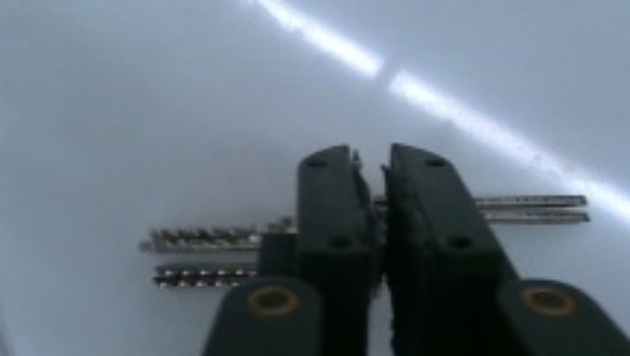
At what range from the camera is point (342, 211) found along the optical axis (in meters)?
0.087

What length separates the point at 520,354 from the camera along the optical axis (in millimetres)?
65

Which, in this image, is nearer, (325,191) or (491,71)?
(325,191)

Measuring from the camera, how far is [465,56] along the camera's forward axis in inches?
5.30

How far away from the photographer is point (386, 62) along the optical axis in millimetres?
136

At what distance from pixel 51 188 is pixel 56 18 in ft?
0.125

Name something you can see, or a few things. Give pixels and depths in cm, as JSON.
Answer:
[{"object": "glossy dish", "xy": [284, 1], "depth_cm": 13.8}]

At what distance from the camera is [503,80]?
13.4 centimetres

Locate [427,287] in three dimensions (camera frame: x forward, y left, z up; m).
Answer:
(0.077, -0.014, -0.013)

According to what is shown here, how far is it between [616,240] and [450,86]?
4.7 cm

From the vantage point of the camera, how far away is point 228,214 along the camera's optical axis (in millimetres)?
138

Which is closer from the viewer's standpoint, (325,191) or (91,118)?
(325,191)

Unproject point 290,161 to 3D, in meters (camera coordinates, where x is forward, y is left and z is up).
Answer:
(0.137, 0.005, 0.004)

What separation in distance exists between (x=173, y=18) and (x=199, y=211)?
1.70 inches

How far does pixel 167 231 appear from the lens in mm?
139

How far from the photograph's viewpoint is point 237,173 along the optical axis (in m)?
0.138

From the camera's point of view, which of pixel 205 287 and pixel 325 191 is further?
pixel 205 287
